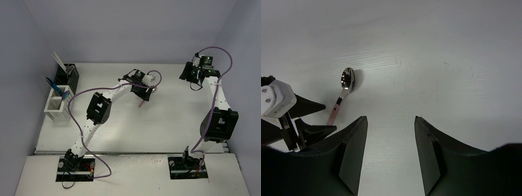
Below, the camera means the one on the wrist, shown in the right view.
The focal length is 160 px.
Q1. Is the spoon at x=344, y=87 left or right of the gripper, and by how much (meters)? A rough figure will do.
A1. Left: 0.10 meters.

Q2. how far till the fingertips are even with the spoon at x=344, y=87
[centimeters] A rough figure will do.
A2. 17 centimeters.

